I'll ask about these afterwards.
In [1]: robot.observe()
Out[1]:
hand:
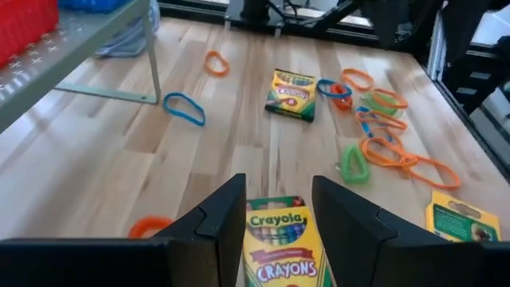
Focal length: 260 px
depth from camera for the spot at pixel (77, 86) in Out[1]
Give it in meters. 0.368
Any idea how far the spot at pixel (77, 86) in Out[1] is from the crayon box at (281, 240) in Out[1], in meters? 0.353
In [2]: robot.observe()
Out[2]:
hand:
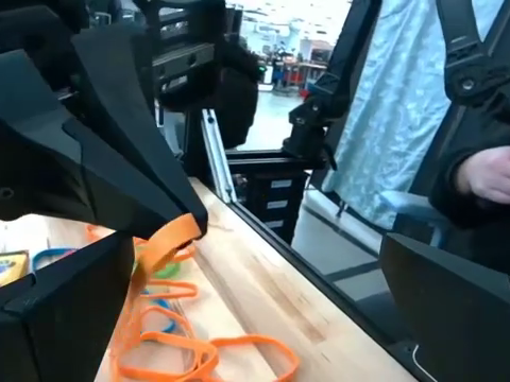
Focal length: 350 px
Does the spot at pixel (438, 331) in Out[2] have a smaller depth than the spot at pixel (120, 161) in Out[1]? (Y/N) Y
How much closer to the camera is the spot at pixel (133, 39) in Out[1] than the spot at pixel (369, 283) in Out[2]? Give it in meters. 1.360
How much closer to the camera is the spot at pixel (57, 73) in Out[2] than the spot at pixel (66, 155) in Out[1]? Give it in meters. 0.163
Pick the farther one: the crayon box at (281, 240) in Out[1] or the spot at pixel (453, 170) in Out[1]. spot at pixel (453, 170) in Out[1]
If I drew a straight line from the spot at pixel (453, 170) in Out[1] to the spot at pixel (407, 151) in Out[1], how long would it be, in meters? 0.062
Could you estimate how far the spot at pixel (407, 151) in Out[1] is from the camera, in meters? 0.360
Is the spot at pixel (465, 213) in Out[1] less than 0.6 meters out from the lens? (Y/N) Y
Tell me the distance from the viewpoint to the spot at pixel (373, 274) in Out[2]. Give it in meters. 1.895
